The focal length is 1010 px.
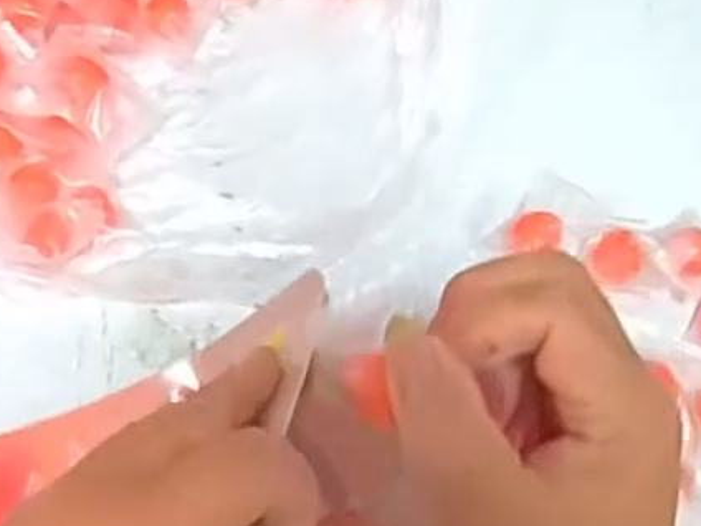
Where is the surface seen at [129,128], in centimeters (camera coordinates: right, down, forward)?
(-9.0, -5.5, 40.7)

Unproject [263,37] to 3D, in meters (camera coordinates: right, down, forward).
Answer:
(-0.039, -0.101, 0.448)

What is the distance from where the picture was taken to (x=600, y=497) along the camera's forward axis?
0.798 ft

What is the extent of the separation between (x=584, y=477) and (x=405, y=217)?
0.185 m

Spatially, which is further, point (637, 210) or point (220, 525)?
point (637, 210)

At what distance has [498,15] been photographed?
0.451m

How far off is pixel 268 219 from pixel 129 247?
0.057 m

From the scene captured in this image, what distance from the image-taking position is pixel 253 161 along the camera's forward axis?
419mm

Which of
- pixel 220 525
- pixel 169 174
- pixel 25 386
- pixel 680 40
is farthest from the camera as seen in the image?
pixel 680 40

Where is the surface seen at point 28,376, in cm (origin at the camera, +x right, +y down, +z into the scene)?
(-11.9, 4.2, 36.9)

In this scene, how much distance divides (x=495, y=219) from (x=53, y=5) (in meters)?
0.201

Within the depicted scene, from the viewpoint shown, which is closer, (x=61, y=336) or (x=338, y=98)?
(x=61, y=336)

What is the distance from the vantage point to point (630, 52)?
18.09 inches

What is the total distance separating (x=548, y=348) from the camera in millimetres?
250

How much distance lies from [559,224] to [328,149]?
0.099 m

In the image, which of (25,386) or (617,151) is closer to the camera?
(25,386)

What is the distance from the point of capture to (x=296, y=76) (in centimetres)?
43.7

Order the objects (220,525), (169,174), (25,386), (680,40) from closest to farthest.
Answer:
(220,525), (25,386), (169,174), (680,40)

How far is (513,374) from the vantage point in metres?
0.256

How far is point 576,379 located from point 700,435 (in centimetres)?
14.9

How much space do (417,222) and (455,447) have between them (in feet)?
0.592

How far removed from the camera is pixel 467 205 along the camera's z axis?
0.423 m

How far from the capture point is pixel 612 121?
443 mm
